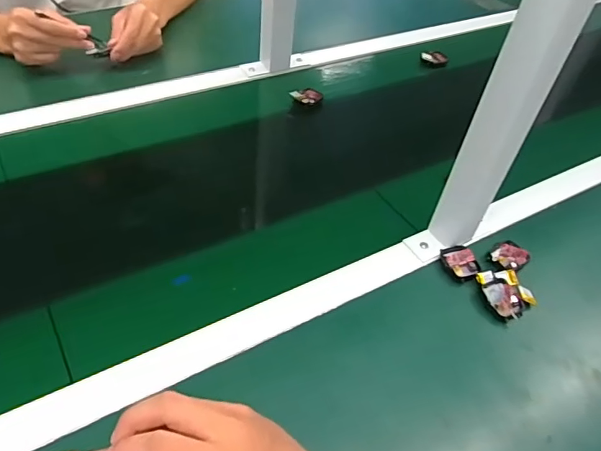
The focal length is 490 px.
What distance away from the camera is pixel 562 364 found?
1.602ft

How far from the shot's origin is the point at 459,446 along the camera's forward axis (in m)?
0.430

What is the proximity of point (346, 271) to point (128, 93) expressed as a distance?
1.499 ft

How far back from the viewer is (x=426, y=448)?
42.7 centimetres

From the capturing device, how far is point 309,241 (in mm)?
548

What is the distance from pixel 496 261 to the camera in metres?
0.555

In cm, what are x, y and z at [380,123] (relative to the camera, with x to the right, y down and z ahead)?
(15.8, -20.1, 97.2)

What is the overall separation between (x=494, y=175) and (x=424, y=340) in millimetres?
178

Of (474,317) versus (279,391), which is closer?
(279,391)

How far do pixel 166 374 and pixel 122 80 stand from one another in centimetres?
52.0

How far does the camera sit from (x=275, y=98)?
34.42 inches

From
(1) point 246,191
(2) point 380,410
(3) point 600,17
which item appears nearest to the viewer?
(2) point 380,410

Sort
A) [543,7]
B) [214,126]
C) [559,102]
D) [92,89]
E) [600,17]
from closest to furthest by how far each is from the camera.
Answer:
[543,7] → [92,89] → [214,126] → [600,17] → [559,102]

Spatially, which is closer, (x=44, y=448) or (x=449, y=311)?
(x=44, y=448)

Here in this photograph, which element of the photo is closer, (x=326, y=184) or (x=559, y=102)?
(x=326, y=184)

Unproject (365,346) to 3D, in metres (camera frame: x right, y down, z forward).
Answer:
(0.063, 0.117, 0.477)

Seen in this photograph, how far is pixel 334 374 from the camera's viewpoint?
0.463 m

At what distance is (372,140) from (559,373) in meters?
0.613

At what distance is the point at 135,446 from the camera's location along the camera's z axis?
0.961ft

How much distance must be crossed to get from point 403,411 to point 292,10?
1.912ft

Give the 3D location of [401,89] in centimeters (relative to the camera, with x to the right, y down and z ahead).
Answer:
(18.9, -25.5, 92.0)

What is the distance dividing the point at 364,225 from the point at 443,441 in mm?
231

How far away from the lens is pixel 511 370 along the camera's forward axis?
48.3cm
